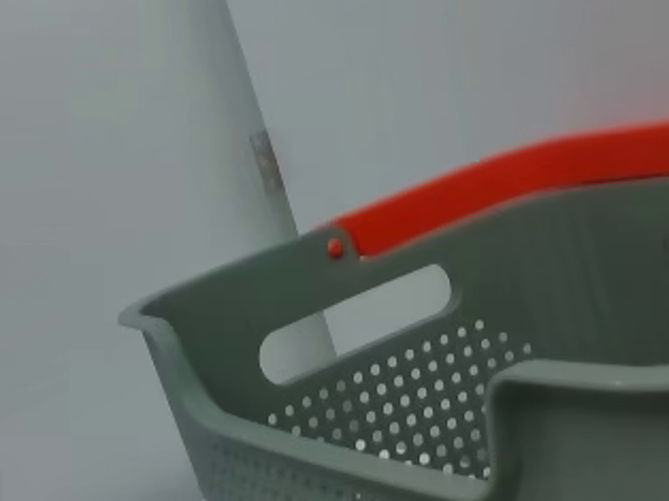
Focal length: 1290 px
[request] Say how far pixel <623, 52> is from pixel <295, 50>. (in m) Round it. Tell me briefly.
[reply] The direct distance between pixel <623, 52> and pixel <295, 50> works out to 0.28 m.
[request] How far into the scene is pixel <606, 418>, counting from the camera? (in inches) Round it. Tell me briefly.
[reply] In this image, the depth of pixel <606, 418> is roughly 12 in.
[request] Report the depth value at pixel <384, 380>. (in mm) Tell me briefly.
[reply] The camera sees pixel <384, 380> at a depth of 630 mm.
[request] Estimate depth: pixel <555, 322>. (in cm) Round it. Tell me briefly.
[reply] The estimated depth of pixel <555, 322> from the camera is 66 cm.
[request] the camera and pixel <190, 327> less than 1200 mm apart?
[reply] yes
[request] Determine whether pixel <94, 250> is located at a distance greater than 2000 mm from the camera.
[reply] no
